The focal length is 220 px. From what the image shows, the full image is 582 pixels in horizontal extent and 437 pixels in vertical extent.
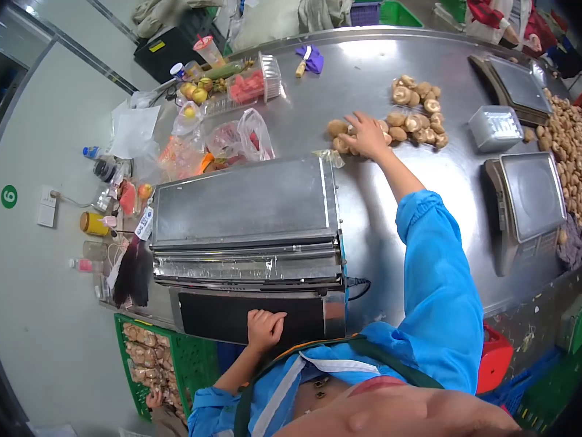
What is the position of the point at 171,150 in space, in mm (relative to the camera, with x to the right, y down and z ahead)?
(-457, -261, 747)

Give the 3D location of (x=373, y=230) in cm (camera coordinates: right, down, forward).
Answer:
(22.4, 3.4, 58.0)

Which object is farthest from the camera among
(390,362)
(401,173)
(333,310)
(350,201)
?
(350,201)

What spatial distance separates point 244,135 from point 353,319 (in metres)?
0.544

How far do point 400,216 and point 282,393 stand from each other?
34.6 cm

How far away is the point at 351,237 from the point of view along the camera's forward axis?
57.8 centimetres

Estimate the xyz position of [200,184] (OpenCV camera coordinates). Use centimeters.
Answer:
(-22.2, -8.2, 51.8)

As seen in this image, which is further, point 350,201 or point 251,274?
point 350,201

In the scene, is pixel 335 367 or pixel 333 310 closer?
pixel 335 367

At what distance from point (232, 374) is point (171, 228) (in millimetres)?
385

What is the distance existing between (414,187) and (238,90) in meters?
0.657

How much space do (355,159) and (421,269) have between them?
0.411m

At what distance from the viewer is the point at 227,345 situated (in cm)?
90.9

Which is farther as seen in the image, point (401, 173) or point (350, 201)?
point (350, 201)

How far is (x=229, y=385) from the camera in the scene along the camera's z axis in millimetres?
366

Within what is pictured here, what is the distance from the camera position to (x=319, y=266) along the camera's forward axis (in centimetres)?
43.0

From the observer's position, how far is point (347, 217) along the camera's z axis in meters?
0.594

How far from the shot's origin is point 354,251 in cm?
56.9

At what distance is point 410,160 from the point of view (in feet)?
1.876

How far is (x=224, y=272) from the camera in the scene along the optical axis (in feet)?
1.517

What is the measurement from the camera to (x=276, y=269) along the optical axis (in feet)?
1.427

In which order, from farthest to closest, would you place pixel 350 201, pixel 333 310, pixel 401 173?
pixel 350 201
pixel 333 310
pixel 401 173

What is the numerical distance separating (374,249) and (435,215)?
0.876ft
